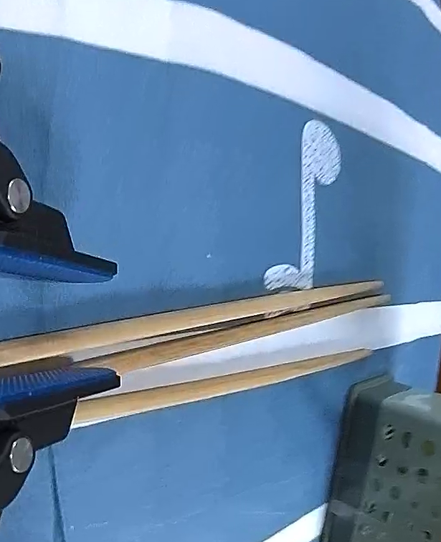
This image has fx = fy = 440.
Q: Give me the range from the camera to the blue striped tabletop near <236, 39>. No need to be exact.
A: 17 centimeters.
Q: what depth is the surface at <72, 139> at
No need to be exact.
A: 13 centimeters.
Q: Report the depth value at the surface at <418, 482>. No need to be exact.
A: 21 centimeters.
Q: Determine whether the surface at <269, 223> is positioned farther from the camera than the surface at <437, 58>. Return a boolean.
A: False
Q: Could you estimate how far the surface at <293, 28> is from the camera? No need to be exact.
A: 19 centimeters.
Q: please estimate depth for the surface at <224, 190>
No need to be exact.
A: 17 centimeters.
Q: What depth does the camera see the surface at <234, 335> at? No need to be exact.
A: 18 centimeters.
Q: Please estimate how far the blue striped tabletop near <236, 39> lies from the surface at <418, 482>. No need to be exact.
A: 24 centimeters.
